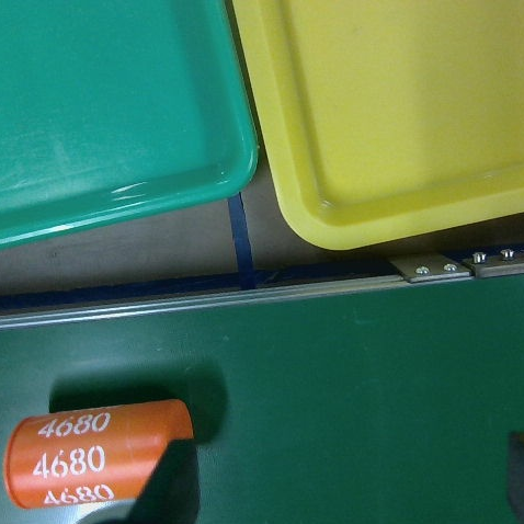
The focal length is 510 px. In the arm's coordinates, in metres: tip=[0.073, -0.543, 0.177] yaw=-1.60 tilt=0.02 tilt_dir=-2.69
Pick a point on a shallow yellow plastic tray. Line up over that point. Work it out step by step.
Shallow yellow plastic tray: pixel (414, 115)
Going straight down, the gripper lands at: (332, 345)
Offset right in the image ≈ 0.055 m
Offset up in the image ≈ 0.127 m
Image right, in the arm's axes = (cos(yaw), sin(yaw)) = (cos(-1.60), sin(-1.60)) = (-0.029, -1.000)
Image up, in the arm's axes = (-sin(yaw), cos(yaw)) = (1.000, -0.029)
Move = offset right * image right + offset up * image up = 0.055 * (-0.029, -1.000) + 0.127 * (1.000, -0.029) = (0.125, -0.059) m
New position = tip + move = (0.073, -0.543) + (0.125, -0.059) = (0.198, -0.602) m
Length of the move = sqrt(0.125^2 + (-0.059)^2) = 0.138 m
Already lined up (within 0.02 m)? 0.138 >= 0.02, so no
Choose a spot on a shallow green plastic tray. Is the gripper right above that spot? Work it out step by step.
Shallow green plastic tray: pixel (103, 110)
Going straight down, the gripper lands at: (332, 345)
Offset right in the image ≈ -0.134 m
Offset up in the image ≈ 0.133 m
Image right, in the arm's axes = (cos(yaw), sin(yaw)) = (cos(-1.60), sin(-1.60)) = (-0.029, -1.000)
Image up, in the arm's axes = (-sin(yaw), cos(yaw)) = (1.000, -0.029)
Move = offset right * image right + offset up * image up = -0.134 * (-0.029, -1.000) + 0.133 * (1.000, -0.029) = (0.137, 0.130) m
New position = tip + move = (0.073, -0.543) + (0.137, 0.130) = (0.210, -0.413) m
Length of the move = sqrt(0.137^2 + 0.130^2) = 0.189 m
Lined up (within 0.02 m)? 0.189 >= 0.02, so no
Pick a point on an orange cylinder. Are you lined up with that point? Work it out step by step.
Orange cylinder: pixel (86, 455)
Going straight down, the gripper lands at: (332, 345)
Offset right in the image ≈ -0.123 m
Offset up in the image ≈ -0.046 m
Image right, in the arm's axes = (cos(yaw), sin(yaw)) = (cos(-1.60), sin(-1.60)) = (-0.029, -1.000)
Image up, in the arm's axes = (-sin(yaw), cos(yaw)) = (1.000, -0.029)
Move = offset right * image right + offset up * image up = -0.123 * (-0.029, -1.000) + (-0.046) * (1.000, -0.029) = (-0.042, 0.124) m
New position = tip + move = (0.073, -0.543) + (-0.042, 0.124) = (0.031, -0.419) m
Length of the move = sqrt((-0.042)^2 + 0.124^2) = 0.131 m
Lined up (within 0.02 m)? 0.131 >= 0.02, so no
